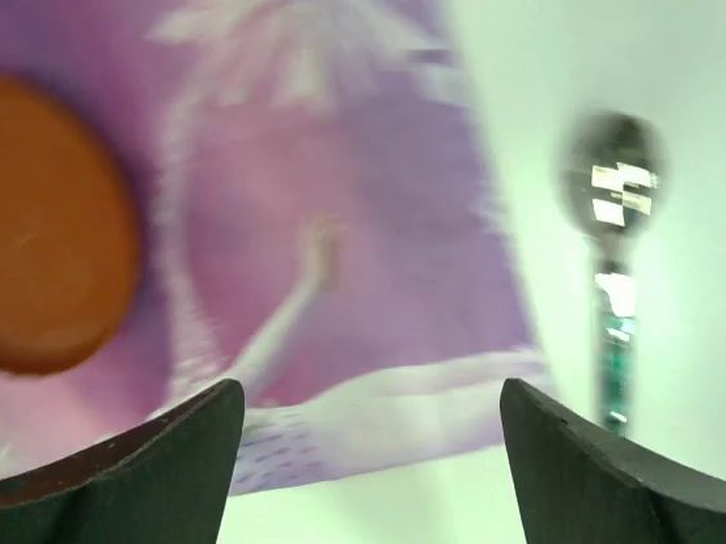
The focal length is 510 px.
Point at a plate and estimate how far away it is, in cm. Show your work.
Position in the image: (37, 222)
Endpoints: (53, 100), (53, 373)
Size in pixels = 373 − 100 = 273 px
True size ≈ 16.5 cm
Distance = focal length × true size ÷ size in pixels = 510 × 16.5 ÷ 273 = 30.8 cm
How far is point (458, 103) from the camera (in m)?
0.251
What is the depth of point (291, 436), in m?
0.326
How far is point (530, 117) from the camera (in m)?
0.249
